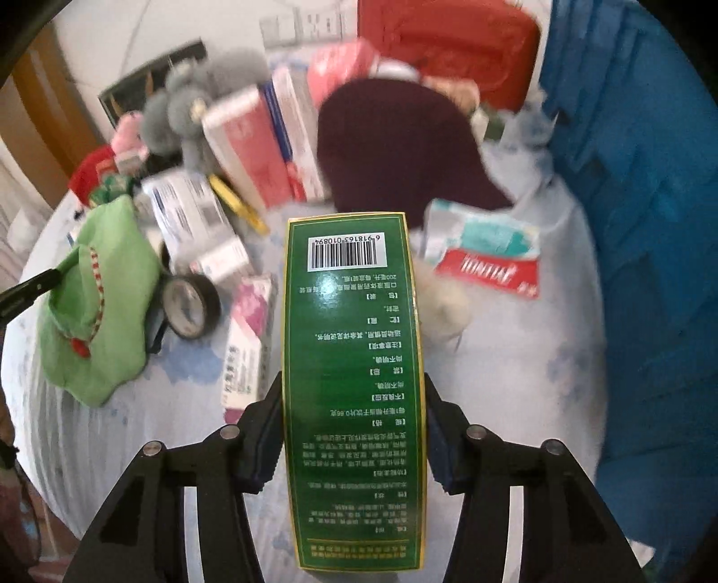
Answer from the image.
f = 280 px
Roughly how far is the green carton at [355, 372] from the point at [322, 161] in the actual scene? Around 17.2 centimetres.
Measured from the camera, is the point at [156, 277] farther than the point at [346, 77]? No.
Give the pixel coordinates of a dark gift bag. This photo doesn't show any dark gift bag.
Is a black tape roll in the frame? Yes.
